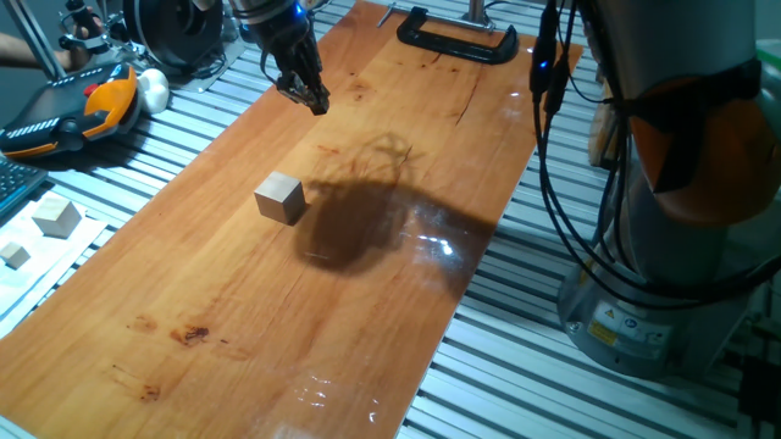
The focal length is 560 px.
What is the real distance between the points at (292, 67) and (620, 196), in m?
0.460
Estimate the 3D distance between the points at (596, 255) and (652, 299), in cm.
8.5
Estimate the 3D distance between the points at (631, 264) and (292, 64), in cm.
50.5
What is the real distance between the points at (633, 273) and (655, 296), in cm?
3.7
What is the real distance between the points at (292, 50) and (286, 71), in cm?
3.1
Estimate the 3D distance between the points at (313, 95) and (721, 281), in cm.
58.5
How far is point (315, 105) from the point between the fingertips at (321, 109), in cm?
3.0
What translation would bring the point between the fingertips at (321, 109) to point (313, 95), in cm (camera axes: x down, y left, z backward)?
-1.2, 0.8, 3.9
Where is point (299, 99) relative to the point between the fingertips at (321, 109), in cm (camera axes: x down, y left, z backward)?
-0.3, 2.4, 5.6
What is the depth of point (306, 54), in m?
0.791
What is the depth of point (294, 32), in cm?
73.2
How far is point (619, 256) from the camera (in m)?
0.682
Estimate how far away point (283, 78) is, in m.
0.755
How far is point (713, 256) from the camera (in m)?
0.649
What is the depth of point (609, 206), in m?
0.715
